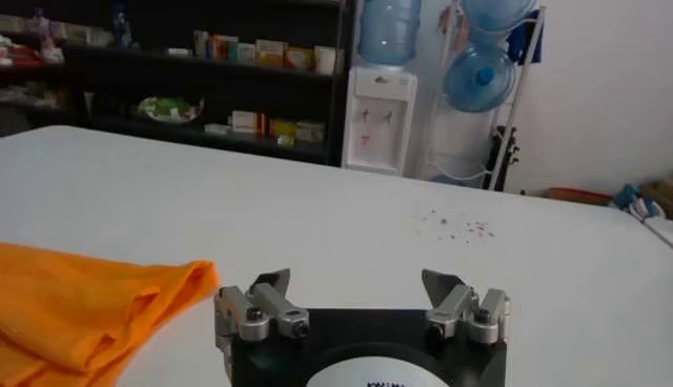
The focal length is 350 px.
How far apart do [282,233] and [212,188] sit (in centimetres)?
17.8

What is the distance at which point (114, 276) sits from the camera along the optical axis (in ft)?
1.156

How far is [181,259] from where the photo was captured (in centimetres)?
39.8

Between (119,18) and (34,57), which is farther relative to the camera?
(119,18)

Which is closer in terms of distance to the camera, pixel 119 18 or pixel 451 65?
pixel 451 65

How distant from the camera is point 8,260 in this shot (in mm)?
359

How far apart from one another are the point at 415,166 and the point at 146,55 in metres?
1.520

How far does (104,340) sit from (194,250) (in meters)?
0.146

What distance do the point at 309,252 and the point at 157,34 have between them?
6.685 ft

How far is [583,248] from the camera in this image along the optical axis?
489 mm

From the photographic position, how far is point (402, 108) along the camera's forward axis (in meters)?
1.518

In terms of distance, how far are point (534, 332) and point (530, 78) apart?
1711 mm

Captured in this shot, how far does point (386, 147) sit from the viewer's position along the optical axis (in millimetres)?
1625

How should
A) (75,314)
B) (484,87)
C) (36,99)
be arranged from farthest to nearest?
(36,99) → (484,87) → (75,314)

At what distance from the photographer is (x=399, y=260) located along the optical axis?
43.0 cm

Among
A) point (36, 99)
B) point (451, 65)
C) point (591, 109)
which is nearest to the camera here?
point (451, 65)

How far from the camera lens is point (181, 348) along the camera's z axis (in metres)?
0.293

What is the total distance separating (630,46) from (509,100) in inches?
22.70

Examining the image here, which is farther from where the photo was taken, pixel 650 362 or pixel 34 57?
pixel 34 57

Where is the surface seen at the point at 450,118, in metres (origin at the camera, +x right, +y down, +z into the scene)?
(0.594, -0.413, 1.854)

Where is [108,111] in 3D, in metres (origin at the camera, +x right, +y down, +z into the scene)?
(-1.337, -0.478, 1.970)

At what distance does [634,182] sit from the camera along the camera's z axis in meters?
1.820

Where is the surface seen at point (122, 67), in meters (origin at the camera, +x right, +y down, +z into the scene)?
(-1.287, -0.750, 2.016)
